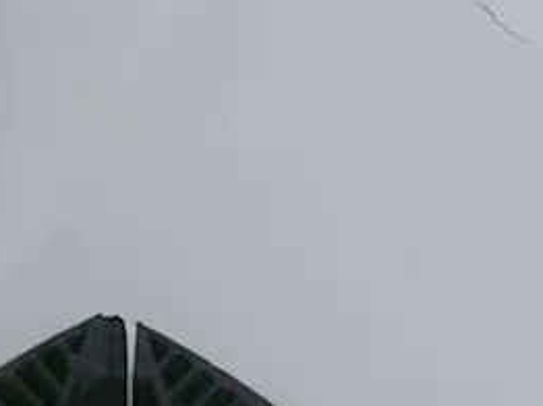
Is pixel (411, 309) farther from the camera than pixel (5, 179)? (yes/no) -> No.
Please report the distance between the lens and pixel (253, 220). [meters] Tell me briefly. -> 0.549 m from the camera.
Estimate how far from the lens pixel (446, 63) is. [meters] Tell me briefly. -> Depth: 0.508 m.
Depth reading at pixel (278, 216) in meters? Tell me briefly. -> Close to 0.544 m.
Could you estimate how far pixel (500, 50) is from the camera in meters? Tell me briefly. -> I'd estimate 0.498 m.
